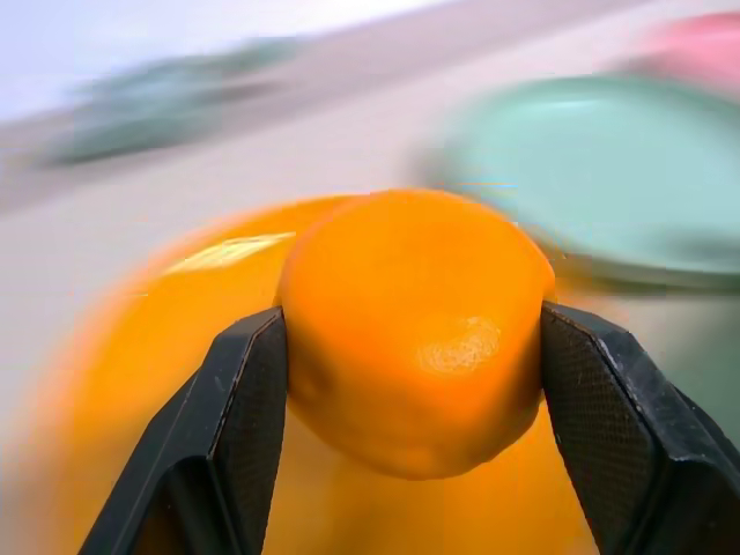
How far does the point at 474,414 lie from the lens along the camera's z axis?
0.084 meters

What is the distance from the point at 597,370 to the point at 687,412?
0.013 meters

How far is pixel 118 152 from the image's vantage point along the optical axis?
34.1cm

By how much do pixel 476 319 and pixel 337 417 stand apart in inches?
1.31

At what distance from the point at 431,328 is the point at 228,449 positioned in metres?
0.040

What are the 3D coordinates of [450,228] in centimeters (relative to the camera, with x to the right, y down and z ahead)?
(1.8, -1.1, 10.3)

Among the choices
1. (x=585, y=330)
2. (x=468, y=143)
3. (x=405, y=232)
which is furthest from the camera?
(x=468, y=143)

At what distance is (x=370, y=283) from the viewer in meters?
0.092

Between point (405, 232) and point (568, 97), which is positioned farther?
point (568, 97)

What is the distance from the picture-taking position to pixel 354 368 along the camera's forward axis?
8.5cm

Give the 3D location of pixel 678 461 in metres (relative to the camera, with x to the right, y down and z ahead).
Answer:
(0.040, 0.024, 0.059)

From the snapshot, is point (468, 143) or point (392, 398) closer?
point (392, 398)

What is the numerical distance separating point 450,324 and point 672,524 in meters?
0.044

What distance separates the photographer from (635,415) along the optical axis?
0.064 meters

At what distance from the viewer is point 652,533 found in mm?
63

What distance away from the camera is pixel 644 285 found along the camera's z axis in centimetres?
19.3

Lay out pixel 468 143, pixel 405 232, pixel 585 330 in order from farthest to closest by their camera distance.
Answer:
pixel 468 143 > pixel 405 232 > pixel 585 330

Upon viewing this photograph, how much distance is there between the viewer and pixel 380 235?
102 millimetres

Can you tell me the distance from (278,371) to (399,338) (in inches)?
0.97

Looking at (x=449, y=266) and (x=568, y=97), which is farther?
(x=568, y=97)

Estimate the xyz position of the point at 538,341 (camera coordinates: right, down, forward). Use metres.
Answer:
(0.034, 0.013, 0.093)

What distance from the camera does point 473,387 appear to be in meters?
0.084
